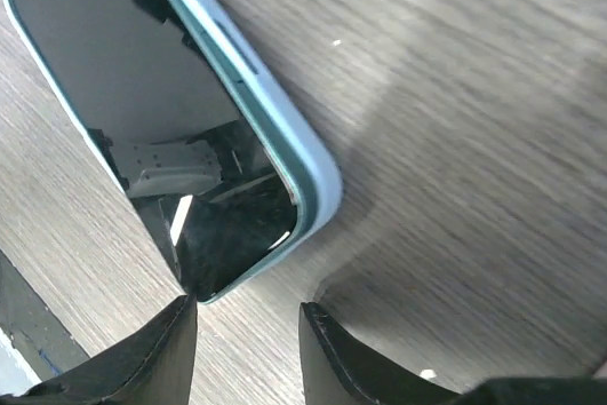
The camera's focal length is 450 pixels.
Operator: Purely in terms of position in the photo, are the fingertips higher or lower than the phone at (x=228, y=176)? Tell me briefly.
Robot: In the photo, the fingertips appear lower than the phone at (x=228, y=176).
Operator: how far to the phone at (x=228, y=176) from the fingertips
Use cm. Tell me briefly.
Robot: 4.6 cm in a straight line.
